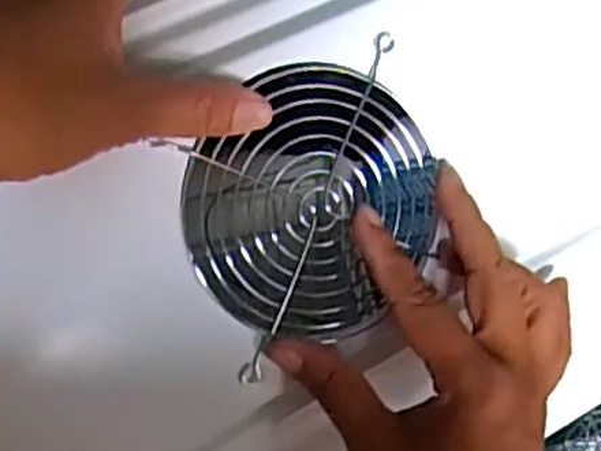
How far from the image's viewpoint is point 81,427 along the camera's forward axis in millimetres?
343

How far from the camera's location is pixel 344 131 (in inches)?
13.79

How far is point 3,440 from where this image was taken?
1.080 ft

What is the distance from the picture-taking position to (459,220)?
13.93 inches

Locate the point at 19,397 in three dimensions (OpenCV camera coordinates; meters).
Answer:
(-0.108, 0.066, 0.331)

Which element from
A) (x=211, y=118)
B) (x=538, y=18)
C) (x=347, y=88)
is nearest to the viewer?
(x=211, y=118)

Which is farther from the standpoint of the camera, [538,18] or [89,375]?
[538,18]

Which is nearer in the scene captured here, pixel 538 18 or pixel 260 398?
pixel 260 398

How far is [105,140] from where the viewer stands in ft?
0.938

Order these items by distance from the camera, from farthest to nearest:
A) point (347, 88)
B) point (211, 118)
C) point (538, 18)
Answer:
point (538, 18) → point (347, 88) → point (211, 118)

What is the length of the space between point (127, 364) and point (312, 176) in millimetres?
107

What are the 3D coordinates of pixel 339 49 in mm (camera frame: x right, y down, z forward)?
(16, -73, 354)

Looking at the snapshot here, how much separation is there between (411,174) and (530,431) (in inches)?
4.52

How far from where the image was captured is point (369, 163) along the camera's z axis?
35.4 centimetres

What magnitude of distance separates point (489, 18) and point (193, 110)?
0.719 ft

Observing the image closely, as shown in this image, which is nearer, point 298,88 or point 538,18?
point 298,88

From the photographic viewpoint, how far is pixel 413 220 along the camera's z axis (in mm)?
365

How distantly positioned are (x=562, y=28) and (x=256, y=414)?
0.872ft

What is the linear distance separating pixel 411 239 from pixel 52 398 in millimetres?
162

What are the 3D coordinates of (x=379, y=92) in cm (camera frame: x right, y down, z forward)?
(3.3, -5.5, 35.1)

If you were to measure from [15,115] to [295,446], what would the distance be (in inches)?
7.95

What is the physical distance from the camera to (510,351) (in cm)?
33.5

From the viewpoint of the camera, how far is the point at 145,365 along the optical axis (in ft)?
1.143
